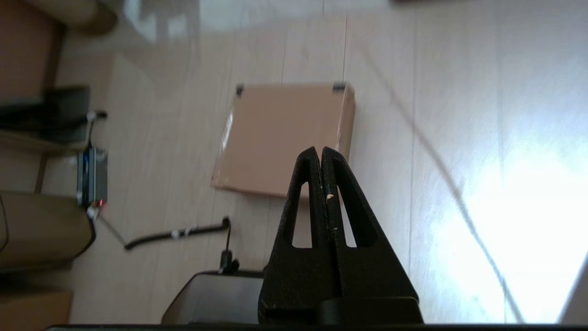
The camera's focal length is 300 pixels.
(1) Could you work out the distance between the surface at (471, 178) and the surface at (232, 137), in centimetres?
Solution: 63.9 centimetres
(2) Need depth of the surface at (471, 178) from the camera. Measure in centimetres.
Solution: 73.8 centimetres
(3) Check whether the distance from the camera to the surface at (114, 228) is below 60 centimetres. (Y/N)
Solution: N
